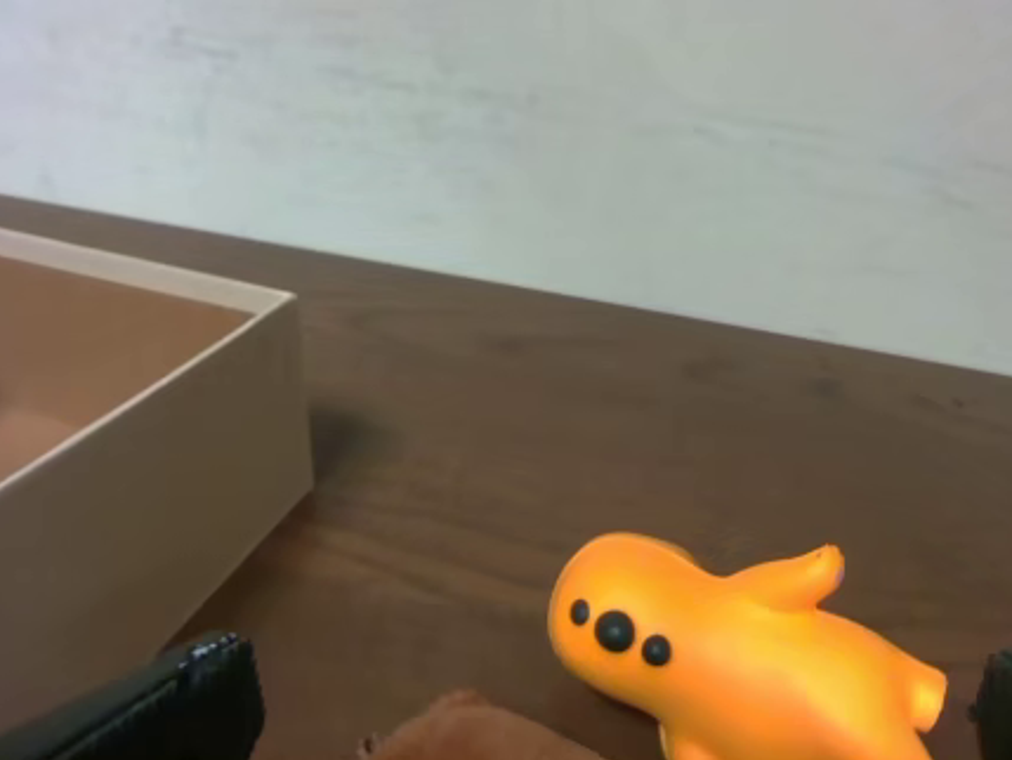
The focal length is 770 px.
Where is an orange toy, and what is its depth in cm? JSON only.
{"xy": [793, 704], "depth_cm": 23.5}
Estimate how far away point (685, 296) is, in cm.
61.2
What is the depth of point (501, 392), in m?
0.483
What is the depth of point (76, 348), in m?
0.368
